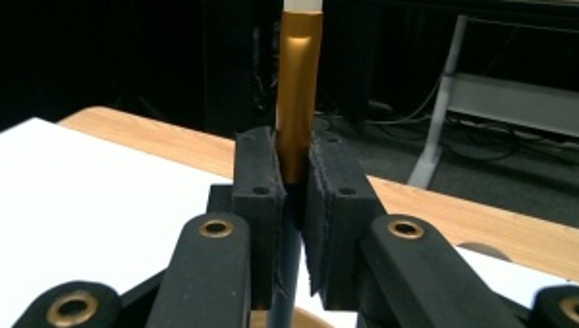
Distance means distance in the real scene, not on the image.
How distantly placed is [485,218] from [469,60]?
1.284 meters

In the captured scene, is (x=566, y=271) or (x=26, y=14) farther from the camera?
(x=26, y=14)

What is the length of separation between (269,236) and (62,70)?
142.5 cm

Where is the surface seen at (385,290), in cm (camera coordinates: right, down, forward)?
(1.5, 2.0, 6.8)

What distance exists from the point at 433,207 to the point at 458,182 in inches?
53.18

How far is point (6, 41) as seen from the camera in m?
1.083

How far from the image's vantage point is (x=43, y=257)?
0.327m

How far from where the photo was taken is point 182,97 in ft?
5.196

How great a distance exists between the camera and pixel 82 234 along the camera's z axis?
352mm

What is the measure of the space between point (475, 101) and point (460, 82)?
90 millimetres

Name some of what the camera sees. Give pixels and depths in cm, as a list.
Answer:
- gold-handled brush [300,70]: 9.2 cm

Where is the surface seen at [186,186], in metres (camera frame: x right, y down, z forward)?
(-0.105, 0.022, 0.416)

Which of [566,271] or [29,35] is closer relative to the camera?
[566,271]

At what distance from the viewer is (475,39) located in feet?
4.908

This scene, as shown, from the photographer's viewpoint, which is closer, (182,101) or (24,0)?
(24,0)

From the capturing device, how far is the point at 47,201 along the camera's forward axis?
38.7cm

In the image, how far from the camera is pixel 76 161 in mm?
449

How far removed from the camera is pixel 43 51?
118.9 cm
